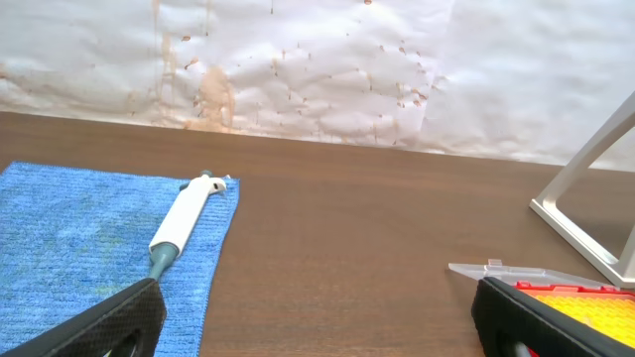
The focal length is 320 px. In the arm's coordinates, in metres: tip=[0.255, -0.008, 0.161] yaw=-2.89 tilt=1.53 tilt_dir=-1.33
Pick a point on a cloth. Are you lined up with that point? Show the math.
Cloth: pixel (82, 216)
Where the gripper would land if it went straight down: below the picture
Offset right in the picture ≈ -0.249 m
Offset up in the picture ≈ 0.209 m
Picture right, in the arm's axes = (cos(yaw), sin(yaw)) = (cos(-2.89), sin(-2.89)) = (-0.969, -0.249)
Picture up, in the arm's axes = (-sin(yaw), cos(yaw)) = (0.249, -0.969)
Move = offset right × picture right + offset up × picture up = -0.249 × (-0.969, -0.249) + 0.209 × (0.249, -0.969) = (0.293, -0.141) m
Target = tip + move = (0.255, -0.008) + (0.293, -0.141) = (0.548, -0.149) m
Distance to move = √(0.293² + (-0.141)²) = 0.325 m
Lined up (within 0.02 m)? 0.325 ≥ 0.02, so no
